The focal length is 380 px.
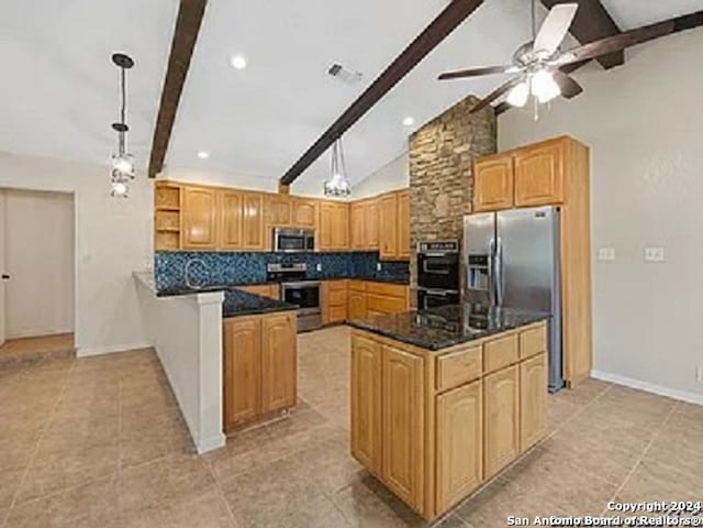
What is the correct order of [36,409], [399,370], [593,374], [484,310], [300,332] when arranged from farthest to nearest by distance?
[300,332]
[593,374]
[36,409]
[484,310]
[399,370]

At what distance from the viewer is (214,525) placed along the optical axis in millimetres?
1865

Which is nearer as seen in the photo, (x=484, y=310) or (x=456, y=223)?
(x=484, y=310)

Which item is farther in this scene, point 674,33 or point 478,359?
point 674,33

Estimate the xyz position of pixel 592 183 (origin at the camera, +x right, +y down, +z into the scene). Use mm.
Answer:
(2588, -867, 4039)

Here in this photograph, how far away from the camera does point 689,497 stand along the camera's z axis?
80.6 inches

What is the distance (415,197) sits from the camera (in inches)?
223

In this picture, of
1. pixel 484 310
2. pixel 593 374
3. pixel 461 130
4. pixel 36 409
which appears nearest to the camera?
pixel 484 310

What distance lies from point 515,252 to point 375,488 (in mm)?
2825

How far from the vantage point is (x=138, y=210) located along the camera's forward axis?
217 inches

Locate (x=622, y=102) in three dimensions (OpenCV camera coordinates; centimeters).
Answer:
(275, -163, 382)

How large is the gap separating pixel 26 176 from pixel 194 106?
248 cm

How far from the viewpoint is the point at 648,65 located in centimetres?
365

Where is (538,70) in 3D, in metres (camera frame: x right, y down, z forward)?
(1.23, -1.27, 2.48)

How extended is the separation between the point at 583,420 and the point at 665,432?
1.69 ft

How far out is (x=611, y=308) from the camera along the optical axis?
13.0ft

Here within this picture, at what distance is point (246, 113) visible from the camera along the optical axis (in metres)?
4.67

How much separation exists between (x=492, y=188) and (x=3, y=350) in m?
6.51

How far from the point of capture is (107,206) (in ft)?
17.4

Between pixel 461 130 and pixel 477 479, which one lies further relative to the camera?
pixel 461 130

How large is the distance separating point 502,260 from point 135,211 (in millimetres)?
5042

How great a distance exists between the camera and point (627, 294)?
3.82m

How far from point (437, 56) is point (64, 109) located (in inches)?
162
